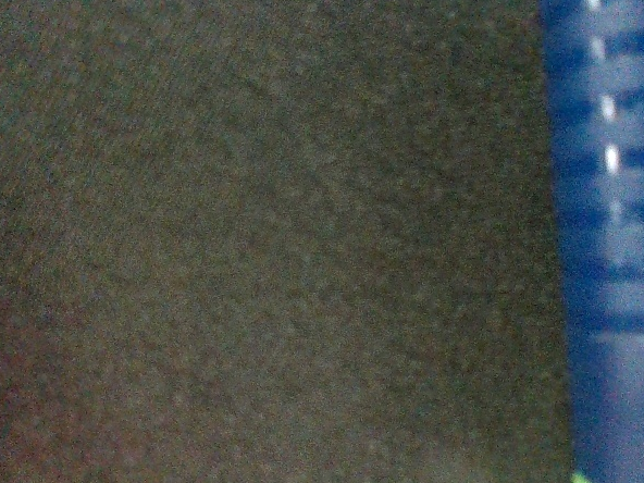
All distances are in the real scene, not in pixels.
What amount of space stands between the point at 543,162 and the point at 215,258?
0.03 m

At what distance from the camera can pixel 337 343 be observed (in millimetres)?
61

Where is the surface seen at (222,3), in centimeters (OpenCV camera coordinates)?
(-0.9, -2.2, 6.1)

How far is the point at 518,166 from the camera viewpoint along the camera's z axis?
0.06 metres

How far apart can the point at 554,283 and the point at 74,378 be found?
45 mm

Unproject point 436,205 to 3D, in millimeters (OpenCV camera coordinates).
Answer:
(11, -3, 61)

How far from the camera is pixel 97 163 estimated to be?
0.202ft

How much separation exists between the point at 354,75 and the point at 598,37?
2.2 cm

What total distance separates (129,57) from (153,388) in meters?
0.03

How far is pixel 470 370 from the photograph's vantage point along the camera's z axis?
0.06 m

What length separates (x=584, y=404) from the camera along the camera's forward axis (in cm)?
5.0

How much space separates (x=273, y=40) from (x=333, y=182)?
0.046ft

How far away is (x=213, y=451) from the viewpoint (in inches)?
2.42

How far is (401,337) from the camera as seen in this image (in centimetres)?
6.1

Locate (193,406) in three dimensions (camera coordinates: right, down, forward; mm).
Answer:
(-12, 15, 62)

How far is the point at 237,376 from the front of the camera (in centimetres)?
6.1

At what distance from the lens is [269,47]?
6.1 centimetres
